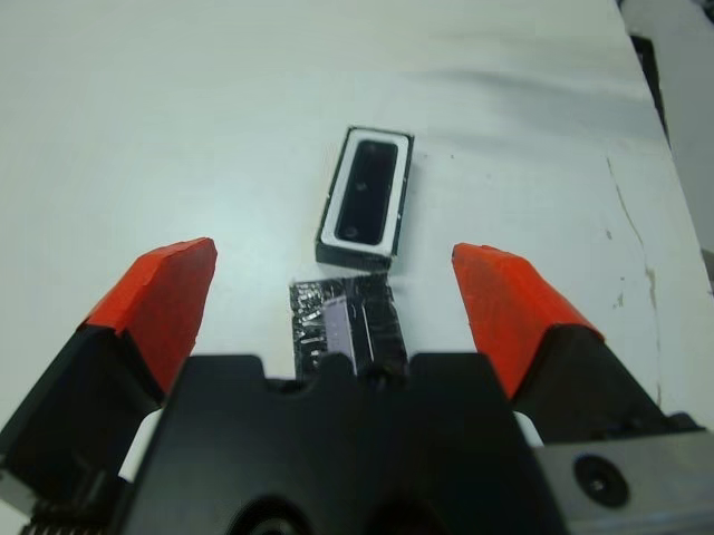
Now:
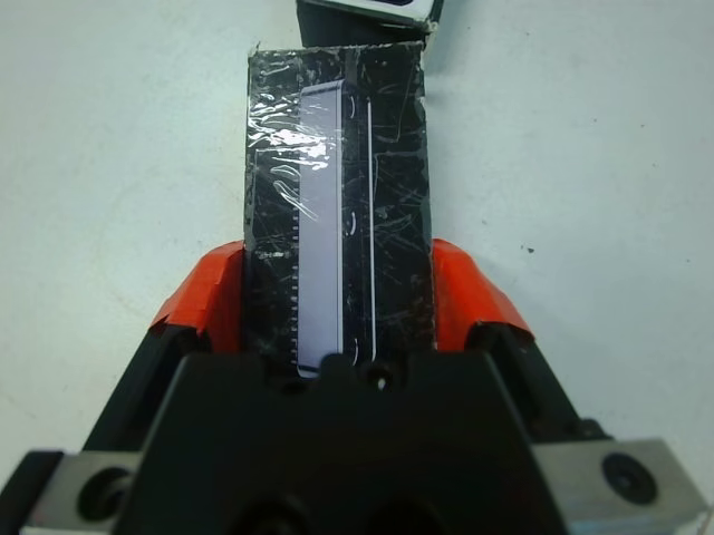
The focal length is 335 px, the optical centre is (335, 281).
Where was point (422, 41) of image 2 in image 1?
[387, 270]
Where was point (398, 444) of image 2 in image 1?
on the gripper
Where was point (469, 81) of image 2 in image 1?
[419, 279]
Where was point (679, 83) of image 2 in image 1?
[547, 268]
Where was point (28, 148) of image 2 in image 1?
hidden
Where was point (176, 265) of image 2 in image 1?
hidden
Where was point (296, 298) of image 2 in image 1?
hidden
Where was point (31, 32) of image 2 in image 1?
[128, 253]
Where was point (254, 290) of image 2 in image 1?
hidden
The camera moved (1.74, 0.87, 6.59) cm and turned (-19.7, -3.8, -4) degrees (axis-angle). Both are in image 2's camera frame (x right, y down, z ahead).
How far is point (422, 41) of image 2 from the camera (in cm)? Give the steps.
Match in image 1: (387, 270)
Lens distortion: small
Without the rotation = (387, 270) rotated by (19.7, 3.8, 4) degrees = (420, 153)
Disparity in y = 153 - 41 = 112 px
Pixels from centre = 153 - 281 = -128 px
Depth = (focal length * move down - pixels from centre * move ahead) / disparity = (335 * 0.87 - (-128) * 6.59) / 112 = (291.45 - (-843.52)) / 112 = 1134.97 / 112 = 10.1 cm
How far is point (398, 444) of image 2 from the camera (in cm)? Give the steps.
Match in image 1: it moves with the camera, so can't triangulate
Estimated depth: about 4.7 cm
